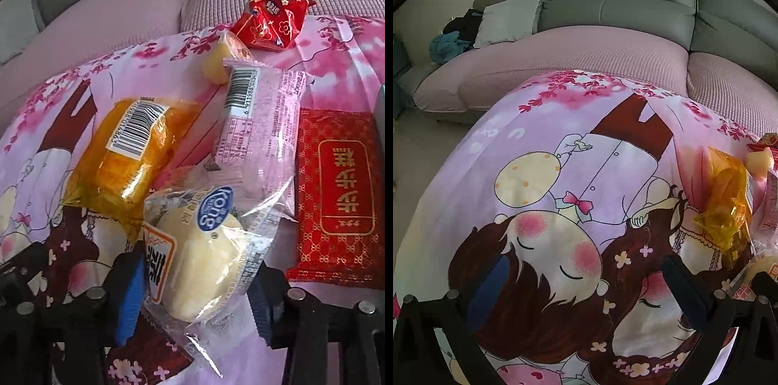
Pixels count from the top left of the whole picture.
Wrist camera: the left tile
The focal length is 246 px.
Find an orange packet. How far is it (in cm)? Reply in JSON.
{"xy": [133, 157], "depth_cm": 14.9}
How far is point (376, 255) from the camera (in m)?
0.10
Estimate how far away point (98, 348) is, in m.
0.05
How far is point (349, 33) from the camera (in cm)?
17.4
